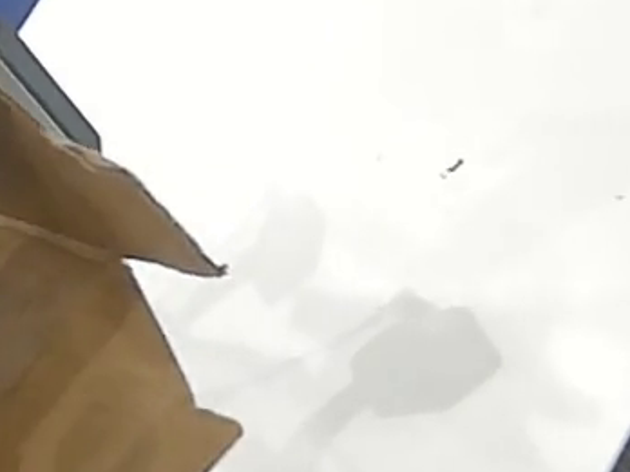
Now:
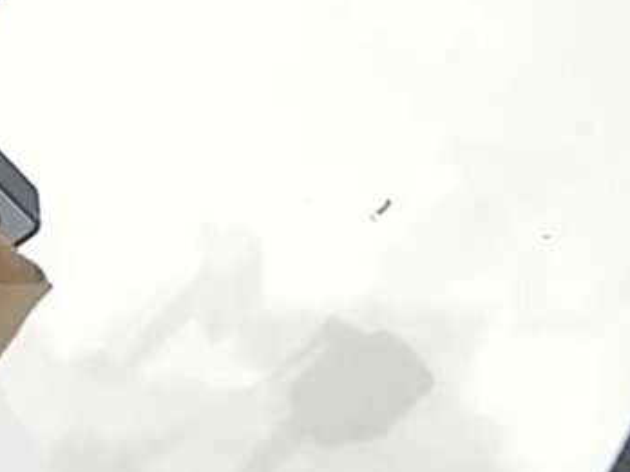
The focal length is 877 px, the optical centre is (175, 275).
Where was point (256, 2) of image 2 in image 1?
out of view
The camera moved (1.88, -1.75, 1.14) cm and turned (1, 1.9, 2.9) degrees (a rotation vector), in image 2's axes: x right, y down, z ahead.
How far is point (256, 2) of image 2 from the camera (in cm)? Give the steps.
Match in image 1: out of view, so can't triangulate
Depth ≈ 49.7 cm
